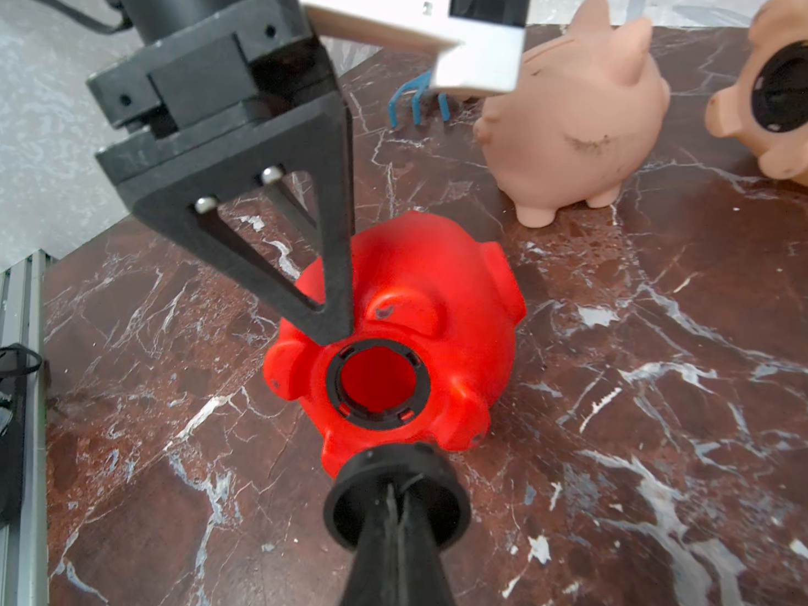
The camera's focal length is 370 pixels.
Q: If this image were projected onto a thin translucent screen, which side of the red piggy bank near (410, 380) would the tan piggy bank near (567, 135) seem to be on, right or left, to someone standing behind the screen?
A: left
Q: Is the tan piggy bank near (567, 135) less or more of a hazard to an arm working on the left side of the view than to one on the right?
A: less
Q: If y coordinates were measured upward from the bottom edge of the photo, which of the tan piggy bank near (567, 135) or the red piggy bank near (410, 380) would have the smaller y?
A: the red piggy bank
